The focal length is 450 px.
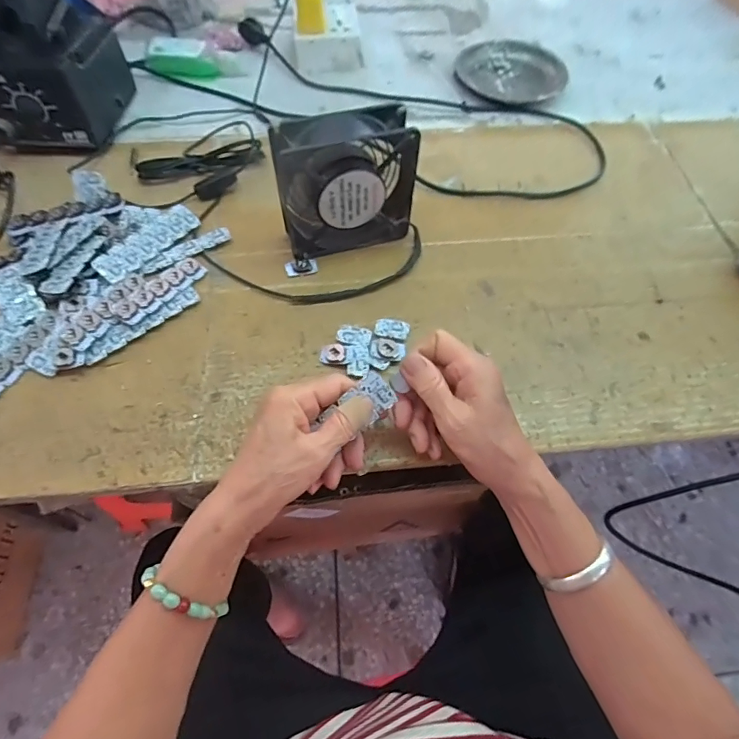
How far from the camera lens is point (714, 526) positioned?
1.110 meters

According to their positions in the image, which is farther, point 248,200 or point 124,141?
point 124,141

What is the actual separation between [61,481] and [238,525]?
162 mm

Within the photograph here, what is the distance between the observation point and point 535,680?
450 millimetres

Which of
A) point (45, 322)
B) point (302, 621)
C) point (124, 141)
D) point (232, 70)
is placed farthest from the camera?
point (302, 621)

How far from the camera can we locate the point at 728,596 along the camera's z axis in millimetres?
1012

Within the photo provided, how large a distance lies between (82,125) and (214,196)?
16.0cm

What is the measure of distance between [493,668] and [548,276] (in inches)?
15.92

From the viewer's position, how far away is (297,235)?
42.5 cm

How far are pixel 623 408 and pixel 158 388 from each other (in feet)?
1.276

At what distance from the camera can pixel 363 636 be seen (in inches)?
37.32

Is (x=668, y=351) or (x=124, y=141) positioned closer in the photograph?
(x=668, y=351)

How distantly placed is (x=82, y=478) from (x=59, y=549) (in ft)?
2.944

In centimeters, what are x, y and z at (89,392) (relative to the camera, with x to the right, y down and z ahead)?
(-23.0, 1.9, 37.3)

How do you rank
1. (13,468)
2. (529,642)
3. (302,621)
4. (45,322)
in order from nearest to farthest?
(13,468)
(45,322)
(529,642)
(302,621)

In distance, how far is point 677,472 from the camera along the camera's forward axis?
116.5 centimetres

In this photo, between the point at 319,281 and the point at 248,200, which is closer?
the point at 319,281

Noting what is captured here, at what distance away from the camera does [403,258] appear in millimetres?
444

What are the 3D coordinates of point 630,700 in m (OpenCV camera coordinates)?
(0.178, 0.225, 0.310)

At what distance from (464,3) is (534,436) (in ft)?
2.389

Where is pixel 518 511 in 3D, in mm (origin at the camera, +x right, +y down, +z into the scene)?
(107, 102, 327)

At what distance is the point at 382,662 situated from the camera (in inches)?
36.71

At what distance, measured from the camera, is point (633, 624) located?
309 mm
